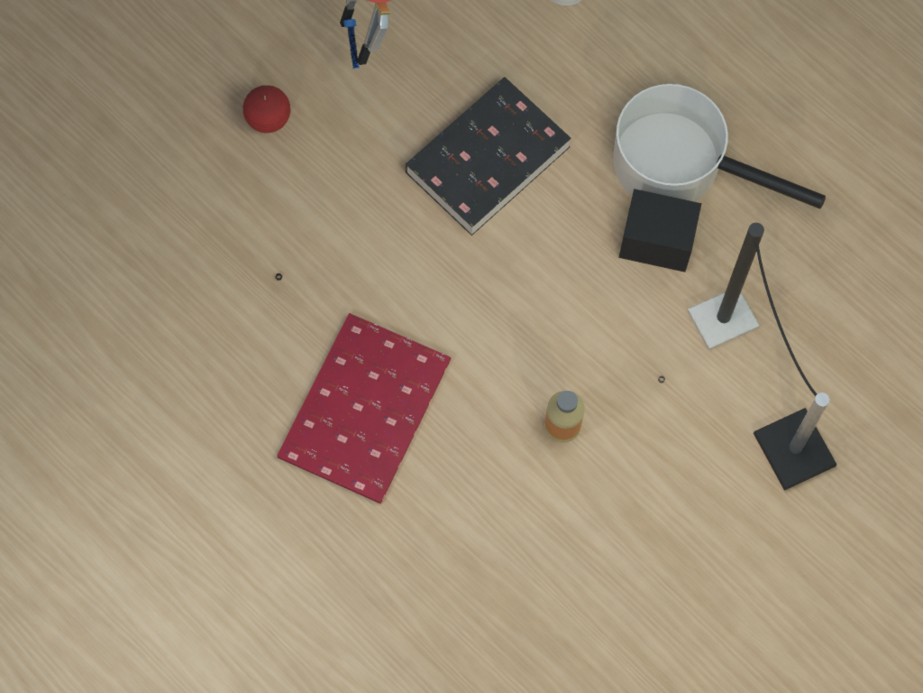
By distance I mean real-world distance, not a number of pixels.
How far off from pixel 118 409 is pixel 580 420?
0.69 metres

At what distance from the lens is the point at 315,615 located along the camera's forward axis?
10.230ft

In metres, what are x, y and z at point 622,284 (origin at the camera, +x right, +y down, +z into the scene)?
(0.246, -0.095, 3.298)

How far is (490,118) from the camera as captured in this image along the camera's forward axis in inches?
131.95

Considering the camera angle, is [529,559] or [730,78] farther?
[730,78]

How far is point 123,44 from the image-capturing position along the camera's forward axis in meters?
3.42

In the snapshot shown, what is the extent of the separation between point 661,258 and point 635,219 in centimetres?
7.8

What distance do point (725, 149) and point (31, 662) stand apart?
1278 mm

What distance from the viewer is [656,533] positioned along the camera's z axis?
3.17 m

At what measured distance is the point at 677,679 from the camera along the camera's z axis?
3.10 m

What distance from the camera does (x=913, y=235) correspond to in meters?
3.33

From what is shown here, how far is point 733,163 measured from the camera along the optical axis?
3.26 meters

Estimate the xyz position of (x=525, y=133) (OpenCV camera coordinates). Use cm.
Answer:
(9.9, -33.1, 334.4)

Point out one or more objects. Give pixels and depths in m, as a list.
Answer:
- book (488,155): 3.330 m
- bottle (564,416): 3.122 m

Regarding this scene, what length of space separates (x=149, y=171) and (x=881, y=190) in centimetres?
114.0

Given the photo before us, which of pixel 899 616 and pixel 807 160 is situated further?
pixel 807 160

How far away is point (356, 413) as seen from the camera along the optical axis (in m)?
3.21
